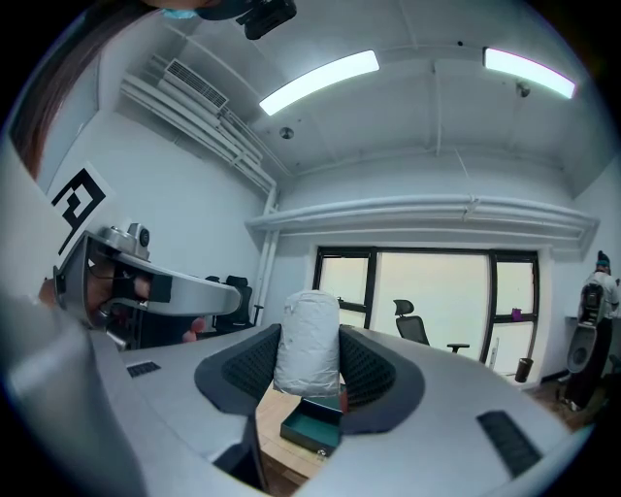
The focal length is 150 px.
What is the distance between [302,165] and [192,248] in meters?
2.224

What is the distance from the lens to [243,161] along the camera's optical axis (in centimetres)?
179.8

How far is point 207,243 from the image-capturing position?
1.789 metres

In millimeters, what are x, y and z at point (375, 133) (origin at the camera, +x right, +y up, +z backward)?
(896, 1658, -1630)

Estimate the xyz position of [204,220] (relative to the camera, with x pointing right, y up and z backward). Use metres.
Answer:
(-1.485, 0.429, -1.740)

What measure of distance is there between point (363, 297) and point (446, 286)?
3.703ft

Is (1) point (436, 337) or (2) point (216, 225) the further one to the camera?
(2) point (216, 225)

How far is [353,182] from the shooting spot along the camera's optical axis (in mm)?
1962

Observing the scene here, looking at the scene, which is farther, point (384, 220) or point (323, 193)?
point (323, 193)

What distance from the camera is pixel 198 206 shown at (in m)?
1.654

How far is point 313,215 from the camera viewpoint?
1775 millimetres

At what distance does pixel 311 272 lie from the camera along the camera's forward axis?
2.259 m

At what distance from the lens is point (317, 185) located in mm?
2253

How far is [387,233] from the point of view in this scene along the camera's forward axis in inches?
67.72

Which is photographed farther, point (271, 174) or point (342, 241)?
point (271, 174)

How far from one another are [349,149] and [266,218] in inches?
66.45

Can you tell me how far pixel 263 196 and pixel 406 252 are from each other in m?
2.552
